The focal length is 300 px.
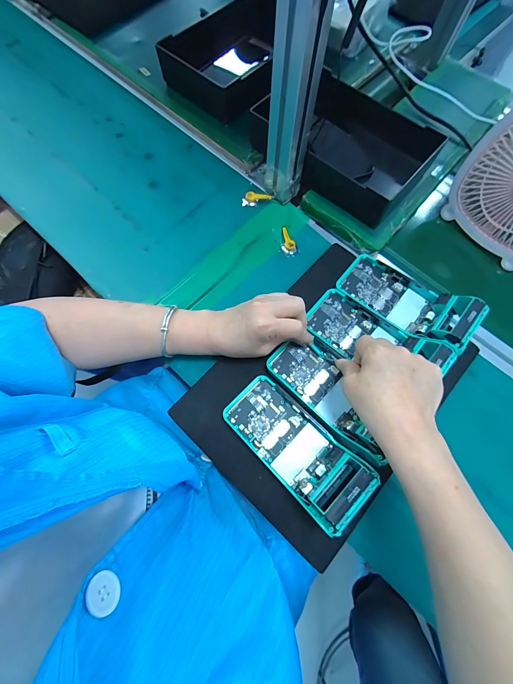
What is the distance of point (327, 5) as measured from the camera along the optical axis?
0.898 feet

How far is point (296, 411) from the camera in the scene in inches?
14.19

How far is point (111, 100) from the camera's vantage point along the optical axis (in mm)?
536

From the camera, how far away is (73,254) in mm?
453

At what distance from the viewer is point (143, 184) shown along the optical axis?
0.48 metres

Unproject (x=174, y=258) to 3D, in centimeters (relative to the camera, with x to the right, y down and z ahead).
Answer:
(-12.1, -12.3, 43.9)

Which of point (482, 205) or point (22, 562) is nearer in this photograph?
point (22, 562)

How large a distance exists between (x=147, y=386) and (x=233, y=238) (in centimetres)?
29.0

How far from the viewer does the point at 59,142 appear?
518 mm

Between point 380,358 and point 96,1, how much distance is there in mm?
934

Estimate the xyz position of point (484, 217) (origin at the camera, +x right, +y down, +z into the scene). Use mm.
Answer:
(350, -192, 455)

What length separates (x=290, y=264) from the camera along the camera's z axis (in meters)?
0.46

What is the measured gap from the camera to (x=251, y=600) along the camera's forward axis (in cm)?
21.0

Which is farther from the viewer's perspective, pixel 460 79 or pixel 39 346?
pixel 460 79

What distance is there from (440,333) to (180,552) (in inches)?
13.73

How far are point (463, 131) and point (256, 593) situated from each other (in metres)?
0.74

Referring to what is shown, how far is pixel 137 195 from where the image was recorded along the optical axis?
0.48 metres

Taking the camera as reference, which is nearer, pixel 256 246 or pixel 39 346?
pixel 39 346

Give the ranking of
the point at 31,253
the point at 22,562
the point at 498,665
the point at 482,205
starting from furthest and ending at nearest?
the point at 31,253 > the point at 482,205 > the point at 498,665 > the point at 22,562

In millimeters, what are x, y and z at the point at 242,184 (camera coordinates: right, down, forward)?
(-23, -261, 491)

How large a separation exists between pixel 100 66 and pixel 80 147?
0.19 metres

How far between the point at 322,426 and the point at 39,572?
0.901 ft

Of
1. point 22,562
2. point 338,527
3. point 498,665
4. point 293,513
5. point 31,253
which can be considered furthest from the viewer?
point 31,253
